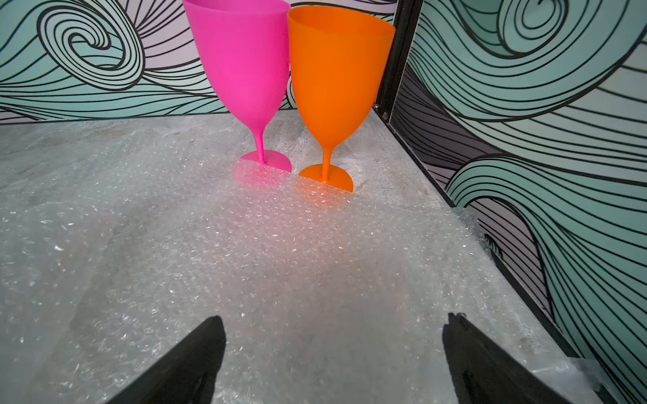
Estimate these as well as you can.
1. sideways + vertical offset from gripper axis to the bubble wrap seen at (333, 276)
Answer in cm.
Right 0.4 centimetres; down 7.0 centimetres.
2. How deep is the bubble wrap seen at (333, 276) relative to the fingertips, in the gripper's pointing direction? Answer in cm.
Approx. 10.1 centimetres.
